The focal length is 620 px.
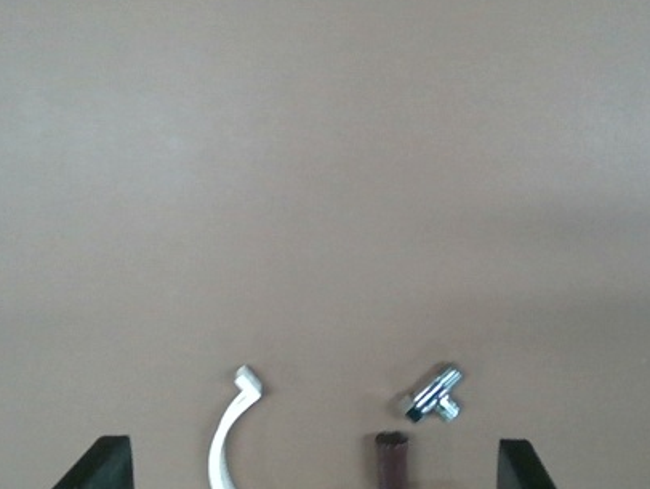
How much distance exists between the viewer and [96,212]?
54.1 cm

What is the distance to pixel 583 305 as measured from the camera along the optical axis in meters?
0.535

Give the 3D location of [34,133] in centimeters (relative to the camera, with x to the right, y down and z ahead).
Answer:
(-24.6, -9.4, 53.5)

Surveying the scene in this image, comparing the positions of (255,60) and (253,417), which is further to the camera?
(253,417)

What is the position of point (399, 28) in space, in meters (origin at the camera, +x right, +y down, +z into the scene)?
(0.062, -0.180, 0.513)

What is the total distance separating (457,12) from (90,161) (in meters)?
0.334

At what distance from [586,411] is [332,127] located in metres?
0.339

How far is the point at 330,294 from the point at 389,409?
117 mm

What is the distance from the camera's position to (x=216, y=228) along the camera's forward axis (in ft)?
1.769

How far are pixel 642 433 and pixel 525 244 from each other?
0.676 feet

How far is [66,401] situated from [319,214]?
281 mm

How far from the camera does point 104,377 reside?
1.832ft

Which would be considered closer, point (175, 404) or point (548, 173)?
point (548, 173)

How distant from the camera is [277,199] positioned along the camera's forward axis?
1.753ft

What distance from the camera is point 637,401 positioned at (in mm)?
544

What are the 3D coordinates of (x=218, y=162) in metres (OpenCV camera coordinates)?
(-0.090, -0.070, 0.532)

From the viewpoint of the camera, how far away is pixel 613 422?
54.7cm

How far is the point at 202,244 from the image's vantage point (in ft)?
1.776

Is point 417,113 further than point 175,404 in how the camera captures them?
No

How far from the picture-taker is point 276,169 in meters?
0.531

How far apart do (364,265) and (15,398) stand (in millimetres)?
333
